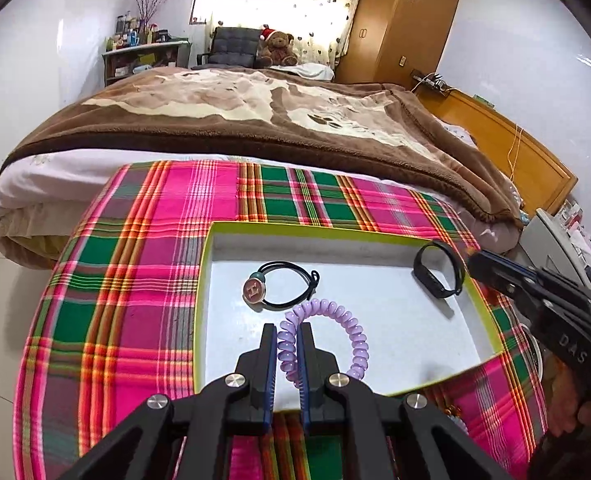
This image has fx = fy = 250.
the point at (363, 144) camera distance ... 67.3cm.
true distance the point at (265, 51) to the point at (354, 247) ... 237.9cm.
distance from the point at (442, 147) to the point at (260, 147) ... 95.7cm.
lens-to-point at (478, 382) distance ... 18.0cm.
